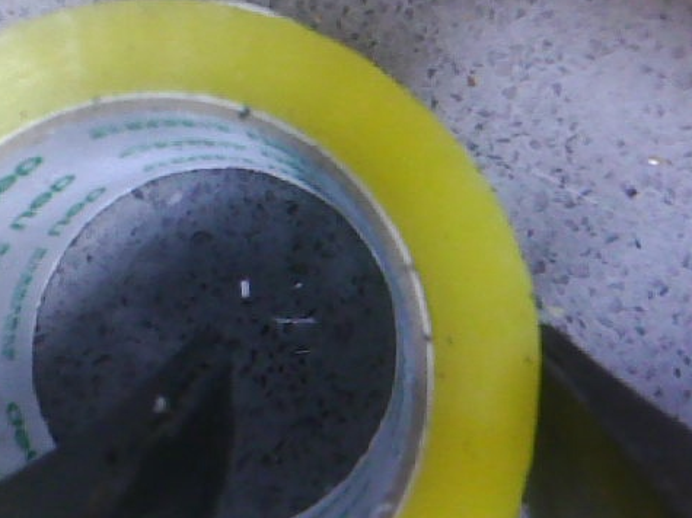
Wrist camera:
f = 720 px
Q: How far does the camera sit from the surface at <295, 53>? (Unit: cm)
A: 10.3
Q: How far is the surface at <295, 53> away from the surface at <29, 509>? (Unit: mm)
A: 67
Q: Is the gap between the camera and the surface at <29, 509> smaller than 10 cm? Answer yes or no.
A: Yes.
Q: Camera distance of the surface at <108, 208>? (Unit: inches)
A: 5.8
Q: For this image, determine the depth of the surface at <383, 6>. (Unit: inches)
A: 6.0
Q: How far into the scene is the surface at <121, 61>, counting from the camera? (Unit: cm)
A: 10.2
